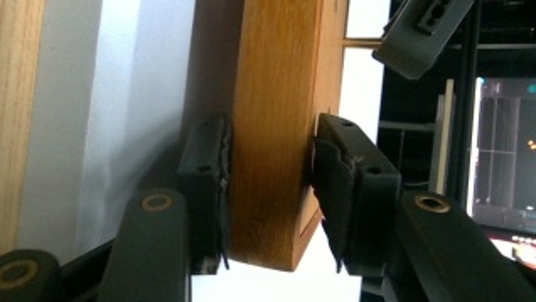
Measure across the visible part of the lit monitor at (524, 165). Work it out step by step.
Actual size ≈ 74.0 cm
Edge pixels: (521, 231), (530, 78)
Size in pixels = sqrt((530 - 521)^2 + (231 - 78)^2) = 153 px
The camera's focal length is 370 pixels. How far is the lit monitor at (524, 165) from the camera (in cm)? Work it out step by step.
Distance from the camera = focal length * actual size / size in pixels = 370 * 74.0 / 153 = 179.0 cm
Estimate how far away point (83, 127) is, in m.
0.089
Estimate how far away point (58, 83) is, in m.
0.090
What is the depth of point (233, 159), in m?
0.095
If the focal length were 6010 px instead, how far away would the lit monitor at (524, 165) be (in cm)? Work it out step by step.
Distance from the camera = focal length * actual size / size in pixels = 6010 * 74.0 / 153 = 2906.8 cm
